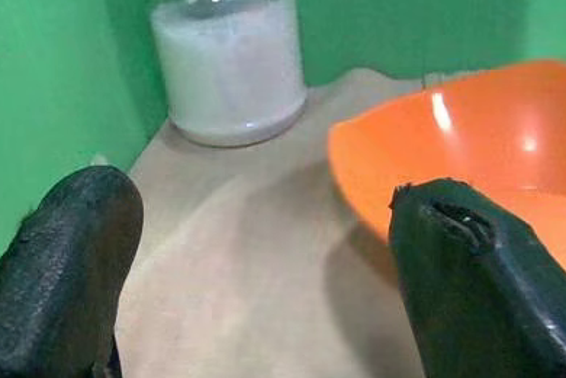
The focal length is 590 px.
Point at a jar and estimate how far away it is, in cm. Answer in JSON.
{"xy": [222, 9], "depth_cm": 39.3}
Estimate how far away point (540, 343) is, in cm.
6.1
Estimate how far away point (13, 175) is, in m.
0.321
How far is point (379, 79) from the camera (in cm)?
48.5
